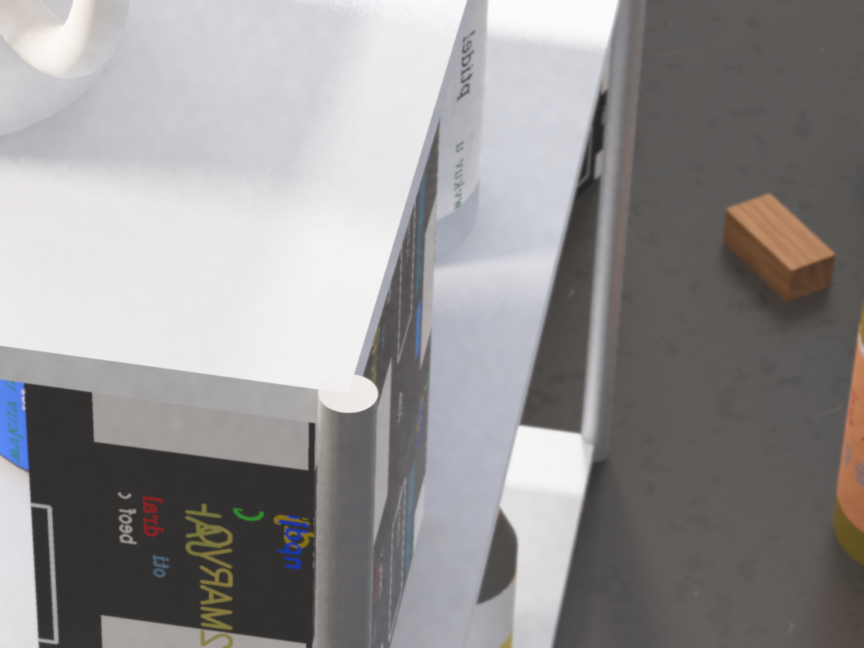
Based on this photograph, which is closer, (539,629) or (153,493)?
(153,493)

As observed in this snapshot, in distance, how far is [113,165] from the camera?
2.148 feet

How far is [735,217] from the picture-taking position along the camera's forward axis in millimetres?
1373

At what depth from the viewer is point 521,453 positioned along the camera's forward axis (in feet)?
4.17

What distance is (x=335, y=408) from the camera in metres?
0.60

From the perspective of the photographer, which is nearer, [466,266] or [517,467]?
[466,266]

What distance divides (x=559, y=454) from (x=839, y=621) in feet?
0.41

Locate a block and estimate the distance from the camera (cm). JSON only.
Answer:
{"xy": [778, 248], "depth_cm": 135.9}

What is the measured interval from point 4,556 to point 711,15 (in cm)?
68.6

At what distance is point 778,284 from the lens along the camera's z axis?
4.460ft

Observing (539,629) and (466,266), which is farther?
(539,629)

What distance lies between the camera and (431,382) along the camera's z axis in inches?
37.60

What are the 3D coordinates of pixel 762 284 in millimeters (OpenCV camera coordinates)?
(130, -16, 1367)

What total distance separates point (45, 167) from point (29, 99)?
0.01 meters

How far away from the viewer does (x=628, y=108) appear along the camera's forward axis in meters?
1.18

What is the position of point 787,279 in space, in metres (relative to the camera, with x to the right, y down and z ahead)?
(0.138, -0.017, 1.353)

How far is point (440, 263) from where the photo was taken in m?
1.00

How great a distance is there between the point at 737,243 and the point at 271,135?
28.73 inches
